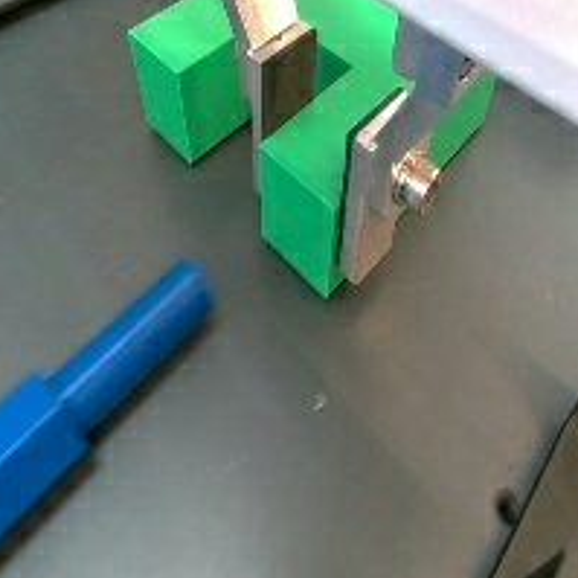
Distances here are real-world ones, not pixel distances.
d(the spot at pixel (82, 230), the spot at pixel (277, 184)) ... 72 millimeters
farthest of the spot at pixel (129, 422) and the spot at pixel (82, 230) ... the spot at pixel (82, 230)
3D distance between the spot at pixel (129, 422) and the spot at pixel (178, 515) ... 26 millimeters
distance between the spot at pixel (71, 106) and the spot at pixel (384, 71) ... 133 millimeters
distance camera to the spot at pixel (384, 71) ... 174 millimeters
